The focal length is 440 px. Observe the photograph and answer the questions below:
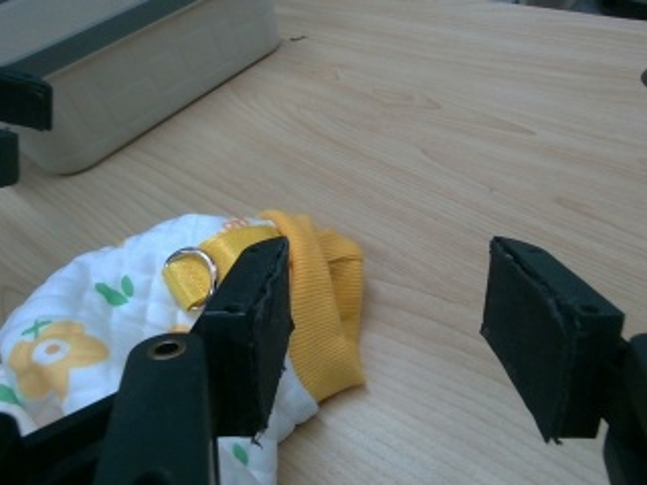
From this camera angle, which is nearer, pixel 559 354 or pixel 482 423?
pixel 559 354

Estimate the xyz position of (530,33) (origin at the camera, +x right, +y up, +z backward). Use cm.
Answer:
(18.0, 18.2, -36.9)

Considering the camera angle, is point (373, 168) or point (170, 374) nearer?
point (170, 374)

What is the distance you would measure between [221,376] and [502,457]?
0.134m

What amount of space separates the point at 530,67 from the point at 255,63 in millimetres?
243

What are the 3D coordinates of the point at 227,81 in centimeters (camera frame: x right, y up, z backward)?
(-8.6, 14.6, -40.4)

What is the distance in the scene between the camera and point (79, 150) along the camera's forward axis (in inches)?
13.09

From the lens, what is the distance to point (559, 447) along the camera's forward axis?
0.523 ft

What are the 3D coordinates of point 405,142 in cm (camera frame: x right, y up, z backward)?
(5.7, 6.9, -29.8)

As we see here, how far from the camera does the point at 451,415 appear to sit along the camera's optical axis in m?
0.175

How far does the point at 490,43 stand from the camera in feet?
1.208

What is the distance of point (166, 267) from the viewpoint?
0.168m

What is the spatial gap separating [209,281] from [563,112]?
263 mm

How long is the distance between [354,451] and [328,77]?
302 mm

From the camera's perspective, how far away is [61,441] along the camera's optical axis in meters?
0.064

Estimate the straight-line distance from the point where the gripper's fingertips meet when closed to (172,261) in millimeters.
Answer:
92

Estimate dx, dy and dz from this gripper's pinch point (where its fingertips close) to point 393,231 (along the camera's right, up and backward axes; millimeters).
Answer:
(24, 15, -135)

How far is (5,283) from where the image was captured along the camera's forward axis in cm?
27.8

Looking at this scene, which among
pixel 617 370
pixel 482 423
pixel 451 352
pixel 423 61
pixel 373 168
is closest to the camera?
pixel 617 370

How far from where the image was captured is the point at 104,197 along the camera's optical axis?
31.9 cm

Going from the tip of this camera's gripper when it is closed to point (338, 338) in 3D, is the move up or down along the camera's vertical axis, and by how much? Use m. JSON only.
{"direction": "down", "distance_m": 0.030}

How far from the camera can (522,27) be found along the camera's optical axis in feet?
1.241

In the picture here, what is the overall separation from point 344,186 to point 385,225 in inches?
1.73

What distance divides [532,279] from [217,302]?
5.5 cm

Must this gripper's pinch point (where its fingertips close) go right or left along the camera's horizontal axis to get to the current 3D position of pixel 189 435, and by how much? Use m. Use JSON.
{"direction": "left", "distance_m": 0.032}

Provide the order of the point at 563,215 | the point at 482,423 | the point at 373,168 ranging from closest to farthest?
the point at 482,423, the point at 563,215, the point at 373,168

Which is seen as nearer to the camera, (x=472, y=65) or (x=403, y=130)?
(x=403, y=130)
